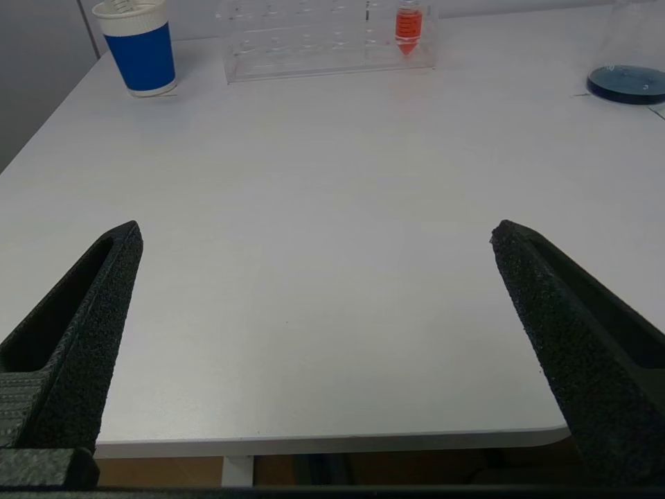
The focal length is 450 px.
1. Need to know the nearer one: the surface at [9, 59] or the surface at [125, 131]. Use a full sentence.
For the surface at [9, 59] versus the surface at [125, 131], closer to the camera is the surface at [125, 131].
2. What depth would a depth sensor at the camera report for the surface at [39, 29]? Use a full sentence.
The distance from the camera to the surface at [39, 29] comes out to 62.5 centimeters.
3. The surface at [115, 436] or the surface at [381, 52], which one's closer? Use a full sentence.
Looking at the surface at [381, 52] and the surface at [115, 436], what sits nearer the lens is the surface at [115, 436].
4. Now find how far the surface at [125, 131] is from the surface at [9, 59]. Use a full sentence.
A string stretched from the surface at [9, 59] to the surface at [125, 131] would measure 40.5 centimeters.
5. What is the true 3D distance from the surface at [381, 52] to the surface at [377, 274]? Use a full sentence.
As the crow flies, the surface at [381, 52] to the surface at [377, 274] is 35.1 centimeters.
6. What distance separates the surface at [587, 221] from the camera? Use a full sentence.
Looking through the camera, the surface at [587, 221] is about 32.5 centimeters away.
7. What depth does the camera see the surface at [377, 274] at? Use a full sentence.
The distance from the camera to the surface at [377, 274] is 29.0 centimeters.
